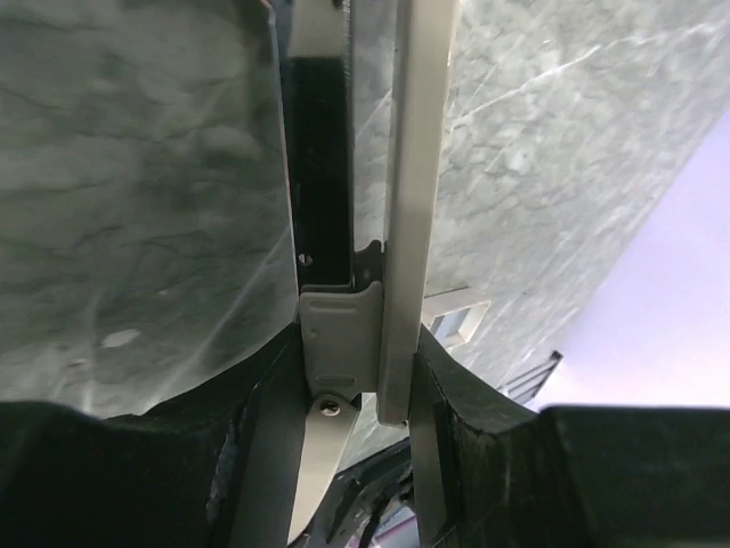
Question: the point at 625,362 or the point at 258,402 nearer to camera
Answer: point at 258,402

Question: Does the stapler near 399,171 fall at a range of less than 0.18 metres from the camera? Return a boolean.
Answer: True

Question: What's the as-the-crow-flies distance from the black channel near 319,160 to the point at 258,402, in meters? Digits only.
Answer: 0.05

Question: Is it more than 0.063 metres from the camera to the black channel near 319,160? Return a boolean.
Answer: True

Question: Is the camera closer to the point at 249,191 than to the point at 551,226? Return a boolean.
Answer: True

